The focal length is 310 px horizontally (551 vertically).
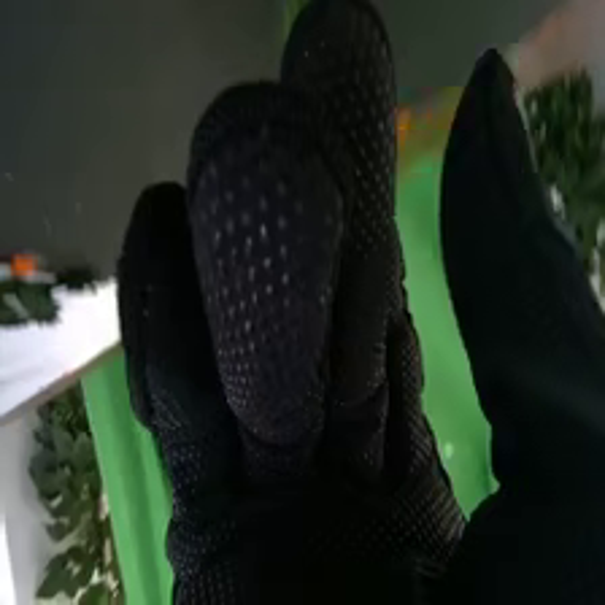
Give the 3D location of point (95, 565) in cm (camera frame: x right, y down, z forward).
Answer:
(-179.4, 127.7, 258.8)

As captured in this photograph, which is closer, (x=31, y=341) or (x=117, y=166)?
(x=117, y=166)

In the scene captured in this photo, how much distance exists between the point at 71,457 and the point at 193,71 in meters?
3.176

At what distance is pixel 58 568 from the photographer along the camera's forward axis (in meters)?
2.481

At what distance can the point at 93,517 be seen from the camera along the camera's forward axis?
2604mm

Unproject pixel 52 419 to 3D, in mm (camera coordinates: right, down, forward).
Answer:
(-2135, 567, 2553)

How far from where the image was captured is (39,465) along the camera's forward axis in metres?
2.516

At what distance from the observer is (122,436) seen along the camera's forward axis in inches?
51.95

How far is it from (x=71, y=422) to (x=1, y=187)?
10.198ft

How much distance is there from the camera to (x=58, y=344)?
30.5 cm

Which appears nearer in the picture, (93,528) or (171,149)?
(171,149)

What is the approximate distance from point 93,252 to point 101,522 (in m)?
3.125

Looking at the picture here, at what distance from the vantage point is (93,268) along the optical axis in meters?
0.234

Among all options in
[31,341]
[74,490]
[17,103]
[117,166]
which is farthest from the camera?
[74,490]

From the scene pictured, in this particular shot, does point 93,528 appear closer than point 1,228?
No

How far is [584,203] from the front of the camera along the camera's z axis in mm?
2248

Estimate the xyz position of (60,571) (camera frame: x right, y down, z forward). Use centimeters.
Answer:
(-200.5, 124.8, 248.1)

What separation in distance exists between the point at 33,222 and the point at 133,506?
54.64 inches

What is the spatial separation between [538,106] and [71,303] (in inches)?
117.07

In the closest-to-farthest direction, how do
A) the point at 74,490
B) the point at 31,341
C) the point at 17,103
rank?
1. the point at 17,103
2. the point at 31,341
3. the point at 74,490

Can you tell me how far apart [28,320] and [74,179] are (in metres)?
0.135

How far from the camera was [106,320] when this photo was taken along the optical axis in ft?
1.054

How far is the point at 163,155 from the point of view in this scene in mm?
184
